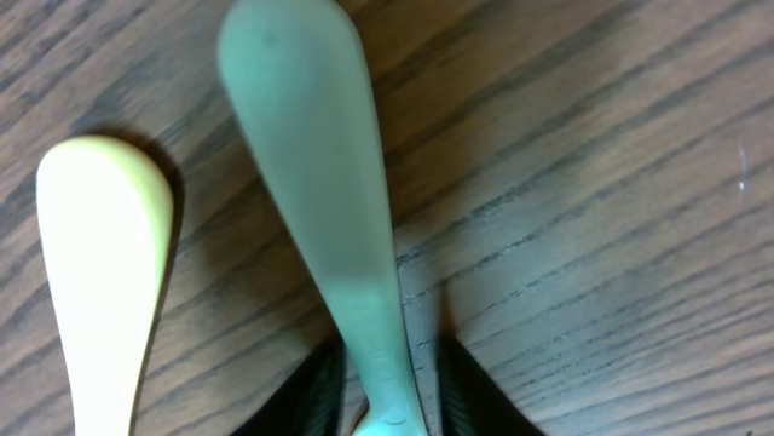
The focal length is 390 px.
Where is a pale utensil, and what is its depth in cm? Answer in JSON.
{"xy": [103, 188], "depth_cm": 7.0}
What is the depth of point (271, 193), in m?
0.074
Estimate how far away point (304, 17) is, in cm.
6.0
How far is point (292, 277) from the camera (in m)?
0.084
